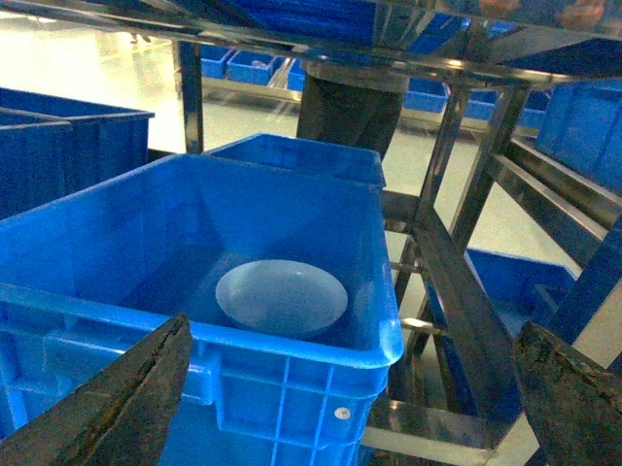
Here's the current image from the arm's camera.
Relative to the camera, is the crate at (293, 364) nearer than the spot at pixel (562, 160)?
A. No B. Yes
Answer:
B
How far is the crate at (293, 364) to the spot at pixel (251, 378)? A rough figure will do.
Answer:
3 cm
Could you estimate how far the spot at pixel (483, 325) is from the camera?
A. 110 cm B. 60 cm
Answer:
B
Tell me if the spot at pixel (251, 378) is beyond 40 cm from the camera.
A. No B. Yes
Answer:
A
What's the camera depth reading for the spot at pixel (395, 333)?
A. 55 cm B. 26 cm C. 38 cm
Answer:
B
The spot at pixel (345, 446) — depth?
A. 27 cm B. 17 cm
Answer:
A
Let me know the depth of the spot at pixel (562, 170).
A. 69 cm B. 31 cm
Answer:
A
